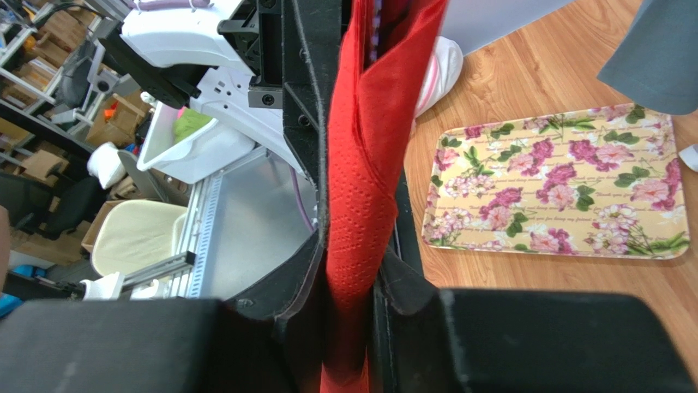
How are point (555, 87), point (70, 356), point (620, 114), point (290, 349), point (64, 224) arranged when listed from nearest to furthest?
point (70, 356) < point (290, 349) < point (620, 114) < point (555, 87) < point (64, 224)

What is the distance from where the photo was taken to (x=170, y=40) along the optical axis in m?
0.34

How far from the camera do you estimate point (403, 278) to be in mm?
91

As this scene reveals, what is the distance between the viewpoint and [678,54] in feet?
1.00

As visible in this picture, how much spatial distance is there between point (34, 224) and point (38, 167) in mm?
693

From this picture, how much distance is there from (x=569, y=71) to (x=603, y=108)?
4.25 inches

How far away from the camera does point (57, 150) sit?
152.89 inches

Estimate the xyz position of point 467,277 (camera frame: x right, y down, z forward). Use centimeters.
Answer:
(16.9, 11.2, 48.1)

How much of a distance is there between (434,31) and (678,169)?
0.49m

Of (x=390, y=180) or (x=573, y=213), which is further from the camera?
(x=573, y=213)

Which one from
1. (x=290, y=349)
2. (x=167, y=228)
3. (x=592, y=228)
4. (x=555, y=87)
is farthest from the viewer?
(x=167, y=228)

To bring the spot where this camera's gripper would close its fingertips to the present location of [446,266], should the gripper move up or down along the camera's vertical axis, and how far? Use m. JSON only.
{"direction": "down", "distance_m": 0.085}

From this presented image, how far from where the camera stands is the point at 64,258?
338.9cm

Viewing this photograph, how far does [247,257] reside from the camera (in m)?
0.75

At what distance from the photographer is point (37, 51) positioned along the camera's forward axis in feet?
12.24

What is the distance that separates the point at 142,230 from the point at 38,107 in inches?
143.16

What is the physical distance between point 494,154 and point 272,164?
1.714 feet

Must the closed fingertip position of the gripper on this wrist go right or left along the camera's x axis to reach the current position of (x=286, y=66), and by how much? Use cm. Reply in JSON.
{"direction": "left", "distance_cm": 2.4}

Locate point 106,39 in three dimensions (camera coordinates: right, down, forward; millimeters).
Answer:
(-252, -165, 369)

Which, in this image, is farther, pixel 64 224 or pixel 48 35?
pixel 48 35

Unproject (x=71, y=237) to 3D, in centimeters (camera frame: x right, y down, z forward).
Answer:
(-261.8, 40.6, 333.1)

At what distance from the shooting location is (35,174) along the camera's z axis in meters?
3.50

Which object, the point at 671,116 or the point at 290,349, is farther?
the point at 671,116

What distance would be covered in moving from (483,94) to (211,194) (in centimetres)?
71.1

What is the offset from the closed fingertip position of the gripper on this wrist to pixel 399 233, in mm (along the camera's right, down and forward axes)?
(91, 45, 427)

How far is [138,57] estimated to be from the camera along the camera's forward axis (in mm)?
393

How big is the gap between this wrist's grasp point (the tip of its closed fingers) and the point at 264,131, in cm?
37.3
